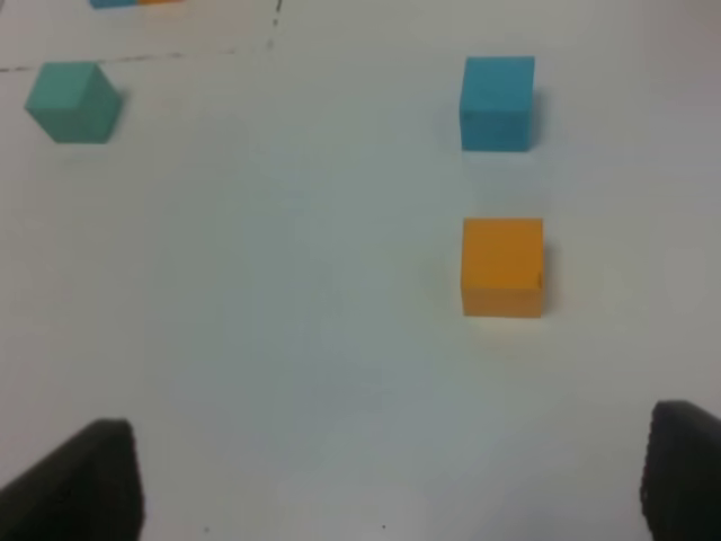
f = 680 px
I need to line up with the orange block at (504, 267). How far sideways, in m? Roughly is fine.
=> Right 0.07 metres
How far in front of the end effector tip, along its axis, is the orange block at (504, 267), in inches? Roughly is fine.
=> 8 inches
